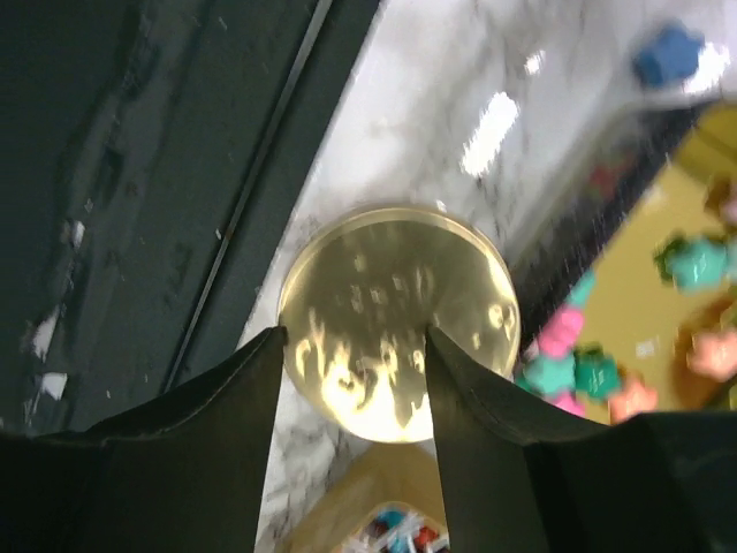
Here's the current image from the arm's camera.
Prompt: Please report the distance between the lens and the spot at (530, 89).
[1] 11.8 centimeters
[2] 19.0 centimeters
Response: [2]

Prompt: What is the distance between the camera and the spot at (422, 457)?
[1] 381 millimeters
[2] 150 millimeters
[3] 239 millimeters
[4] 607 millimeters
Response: [3]

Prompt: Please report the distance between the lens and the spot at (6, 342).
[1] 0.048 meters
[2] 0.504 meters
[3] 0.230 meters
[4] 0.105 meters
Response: [3]

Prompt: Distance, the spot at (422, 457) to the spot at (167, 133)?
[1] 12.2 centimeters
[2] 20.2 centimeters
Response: [2]

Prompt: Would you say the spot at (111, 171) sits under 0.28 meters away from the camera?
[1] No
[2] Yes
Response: [2]

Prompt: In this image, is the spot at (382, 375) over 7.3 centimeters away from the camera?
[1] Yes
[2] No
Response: [1]

